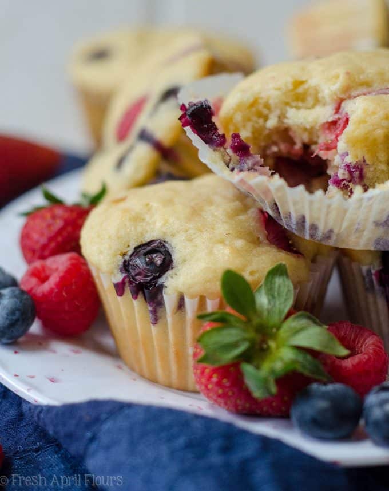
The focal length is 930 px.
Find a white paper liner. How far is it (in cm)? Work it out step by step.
Pixel: (181, 325)
Endpoints: (115, 340), (325, 289)
Size in pixels = sqrt((325 - 115)**2 + (340 - 289)**2) = 216 px
Real size ~ 6.1 cm
Depth = focal length * real size / size in pixels = 930 * 6.1 / 216 = 26.3 cm
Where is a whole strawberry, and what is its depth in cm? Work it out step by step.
Pixel: (260, 347)
Endpoints: (231, 410), (286, 268)
Size in pixels = sqrt((286 - 231)**2 + (410 - 268)**2) = 152 px
Real size ~ 3.7 cm
Depth = focal length * real size / size in pixels = 930 * 3.7 / 152 = 22.6 cm
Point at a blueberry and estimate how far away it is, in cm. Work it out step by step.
Pixel: (326, 411)
Endpoints: (290, 412), (361, 410)
Size in pixels = sqrt((361 - 290)**2 + (412 - 410)**2) = 71 px
Real size ~ 1.7 cm
Depth = focal length * real size / size in pixels = 930 * 1.7 / 71 = 22.3 cm
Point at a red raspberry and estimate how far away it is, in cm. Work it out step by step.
Pixel: (63, 293)
Endpoints: (45, 259), (82, 331)
Size in pixels = sqrt((82 - 45)**2 + (331 - 259)**2) = 81 px
Real size ~ 2.4 cm
Depth = focal length * real size / size in pixels = 930 * 2.4 / 81 = 27.6 cm
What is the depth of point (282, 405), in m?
0.23
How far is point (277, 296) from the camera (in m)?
0.23
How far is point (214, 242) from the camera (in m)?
0.26
